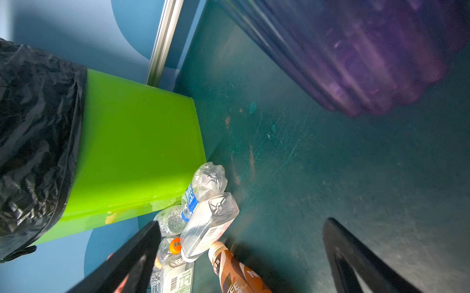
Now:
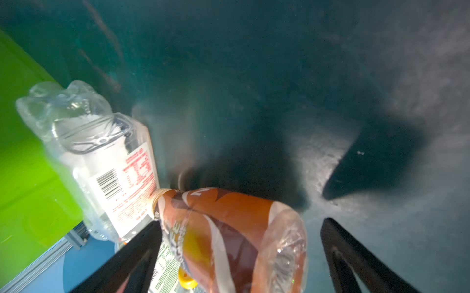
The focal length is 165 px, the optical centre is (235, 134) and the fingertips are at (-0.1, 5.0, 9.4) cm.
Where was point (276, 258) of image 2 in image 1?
out of view
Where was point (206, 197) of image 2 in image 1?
[256, 282]
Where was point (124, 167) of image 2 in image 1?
[221, 227]
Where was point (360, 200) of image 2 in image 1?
out of view
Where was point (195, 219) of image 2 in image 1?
[248, 291]
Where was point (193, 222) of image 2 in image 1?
[246, 291]
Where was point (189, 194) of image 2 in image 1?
[246, 270]
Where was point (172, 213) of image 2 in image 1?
[232, 273]
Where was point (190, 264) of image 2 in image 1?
out of view
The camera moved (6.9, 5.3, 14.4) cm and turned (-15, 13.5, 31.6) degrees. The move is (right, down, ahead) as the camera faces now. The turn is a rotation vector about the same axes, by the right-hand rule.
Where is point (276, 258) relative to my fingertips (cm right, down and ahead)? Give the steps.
Match in image 1: out of view, so can't triangulate
Depth by eye ≈ 7.7 cm
Right of the camera ≈ 1.9 cm
Down from the camera ≈ 5.4 cm
From the fingertips = (right, down, depth) - fingertips = (1.9, 5.4, 7.7) - (-0.1, 5.0, 9.4) = (2.0, 0.4, -1.7) cm
Would closing now pinch that exact spot? yes
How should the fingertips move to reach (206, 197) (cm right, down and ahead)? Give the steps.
Match in image 1: (256, 282)
Lens distortion: small, but non-square pixels can throw off triangulation
Depth by eye ≈ 11.8 cm
Right of the camera ≈ -2.1 cm
Down from the camera ≈ 4.2 cm
From the fingertips = (right, down, depth) - fingertips = (-2.1, 4.2, 11.8) - (-0.1, 5.0, 9.4) = (-2.0, -0.8, 2.4) cm
Would closing now pinch that exact spot? no
